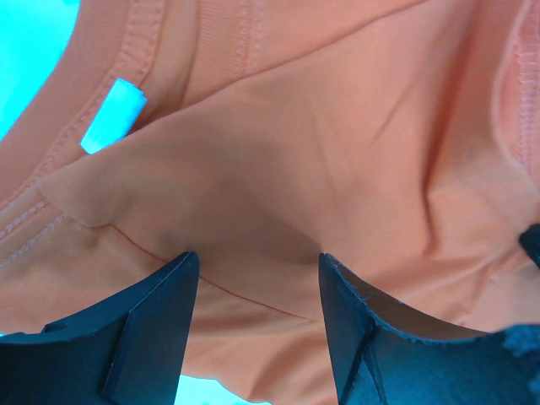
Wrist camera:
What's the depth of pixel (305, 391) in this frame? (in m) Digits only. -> 0.198
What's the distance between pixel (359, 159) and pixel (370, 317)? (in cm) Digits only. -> 8.3
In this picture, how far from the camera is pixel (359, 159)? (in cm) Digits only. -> 14.5
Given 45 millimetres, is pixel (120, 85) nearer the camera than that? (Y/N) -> N
